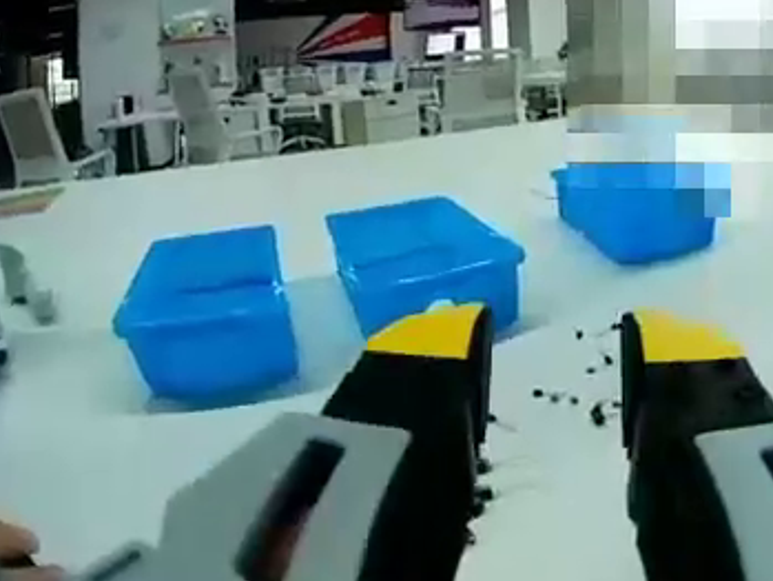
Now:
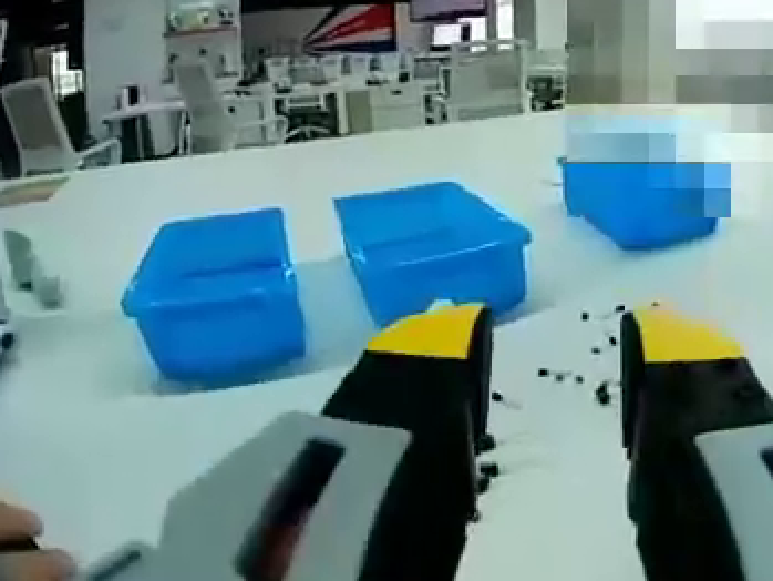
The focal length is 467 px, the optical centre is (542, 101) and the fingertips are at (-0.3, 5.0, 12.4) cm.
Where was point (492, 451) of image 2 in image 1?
[487, 474]
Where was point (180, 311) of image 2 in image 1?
[172, 330]
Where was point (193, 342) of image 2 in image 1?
[185, 362]
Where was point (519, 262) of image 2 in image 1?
[513, 281]
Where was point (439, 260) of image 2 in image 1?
[432, 279]
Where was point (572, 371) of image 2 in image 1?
[567, 391]
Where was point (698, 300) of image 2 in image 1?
[697, 308]
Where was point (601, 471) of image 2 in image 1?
[597, 489]
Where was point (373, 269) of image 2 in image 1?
[365, 288]
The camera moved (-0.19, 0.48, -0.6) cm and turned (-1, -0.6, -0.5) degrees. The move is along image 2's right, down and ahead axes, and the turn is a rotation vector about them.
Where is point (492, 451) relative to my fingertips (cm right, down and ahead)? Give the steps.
Match in image 1: (487, 474)
Lens distortion: too large to triangulate
Estimated depth ~ 17.4 cm
Right of the camera ~ -2.4 cm
Down from the camera ~ 16.5 cm
Offset = (right, down, depth) - fingertips = (-2.4, 16.5, 17.4) - (-0.3, 5.0, 12.4) = (-2.1, 11.5, 5.0) cm
Would closing now pinch that exact spot? no
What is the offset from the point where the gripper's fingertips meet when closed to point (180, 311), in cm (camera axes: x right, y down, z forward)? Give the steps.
Match in image 1: (172, 330)
Lens distortion: too large to triangulate
Estimated depth ~ 19.0 cm
Right of the camera ~ -21.2 cm
Down from the camera ~ 12.2 cm
Offset = (right, down, depth) - fingertips = (-21.2, 12.2, 19.0) - (-0.3, 5.0, 12.4) = (-20.9, 7.2, 6.6) cm
Would closing now pinch that exact spot? no
